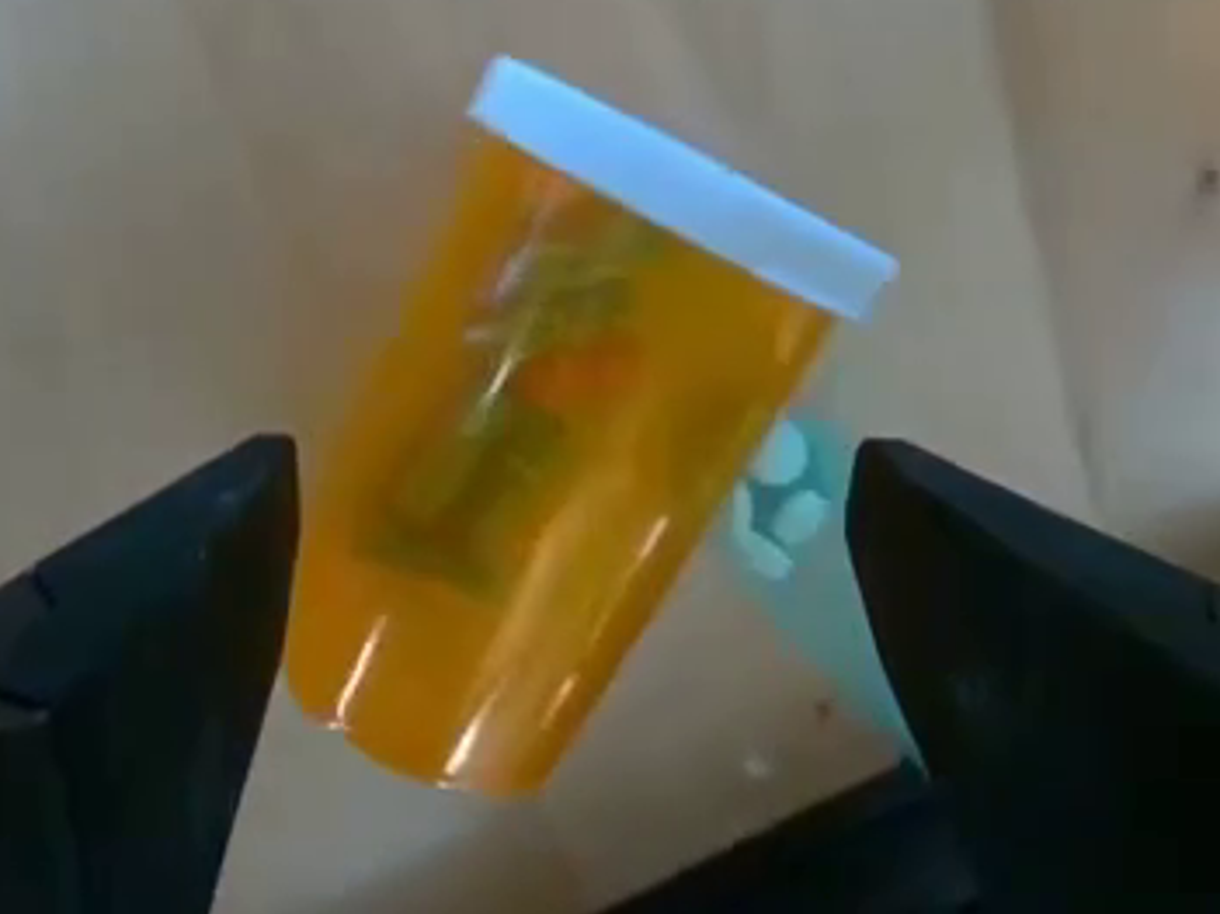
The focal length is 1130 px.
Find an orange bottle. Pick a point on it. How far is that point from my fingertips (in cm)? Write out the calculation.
Where the fingertips would meet: pixel (568, 505), depth: about 11.0 cm
Orange bottle: pixel (637, 293), depth: about 11.4 cm
Ahead = object depth - fingertip depth = 11.4 - 11.0 = 0.4 cm
Right of the fingertips: about 0.8 cm
Down from the fingertips: about -2.1 cm
Straight-line distance = sqrt(ahead^2 + right^2 + down^2) = sqrt(0.4^2 + 0.8^2 + (-2.1)^2) = 2.3 cm
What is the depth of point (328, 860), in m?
0.150
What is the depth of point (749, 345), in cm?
11.5
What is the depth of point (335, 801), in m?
0.148
